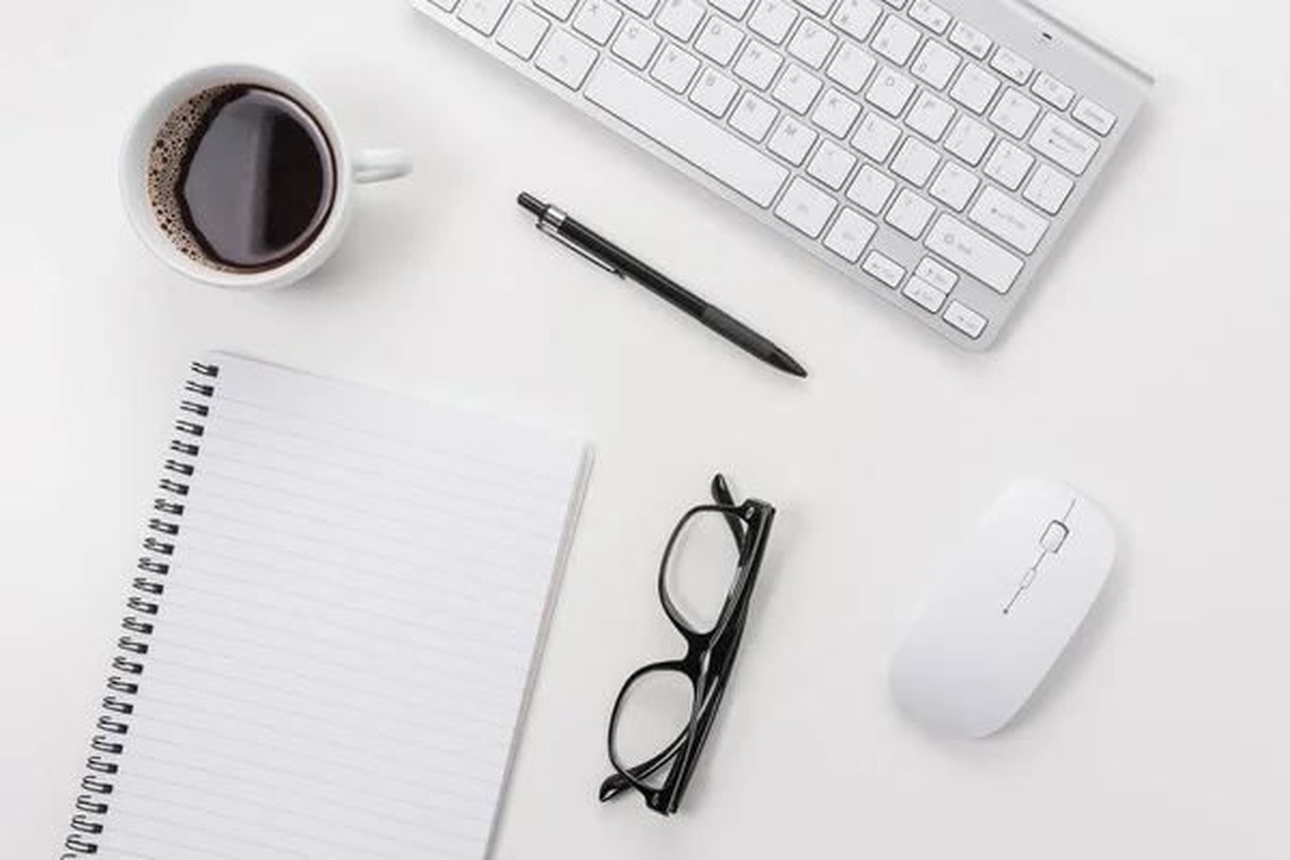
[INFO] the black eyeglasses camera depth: 0.733 metres
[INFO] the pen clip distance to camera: 0.733 metres
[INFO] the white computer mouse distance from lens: 0.718 metres
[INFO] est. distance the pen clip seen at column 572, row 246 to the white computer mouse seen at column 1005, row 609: 0.234 metres
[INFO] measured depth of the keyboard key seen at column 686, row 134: 0.719 metres
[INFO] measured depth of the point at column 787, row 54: 0.717 metres
